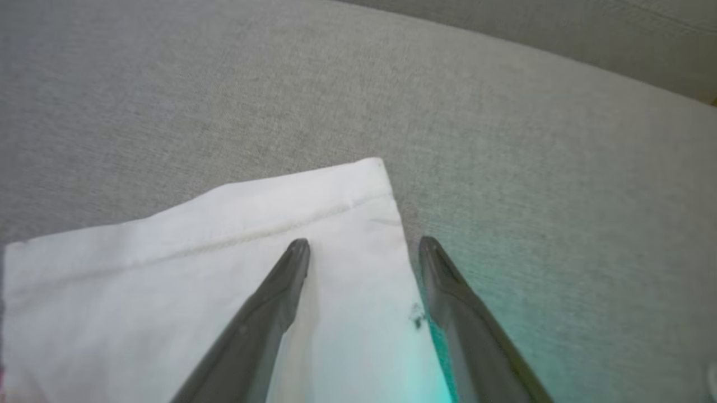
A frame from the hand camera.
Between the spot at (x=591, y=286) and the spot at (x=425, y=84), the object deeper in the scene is the spot at (x=425, y=84).
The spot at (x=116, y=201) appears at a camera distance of 10 centimetres.
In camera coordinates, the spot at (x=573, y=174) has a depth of 11 centimetres.
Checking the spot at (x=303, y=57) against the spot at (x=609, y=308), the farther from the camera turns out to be the spot at (x=303, y=57).
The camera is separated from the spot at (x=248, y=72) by 12 centimetres.
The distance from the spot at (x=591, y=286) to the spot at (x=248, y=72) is 16 centimetres.
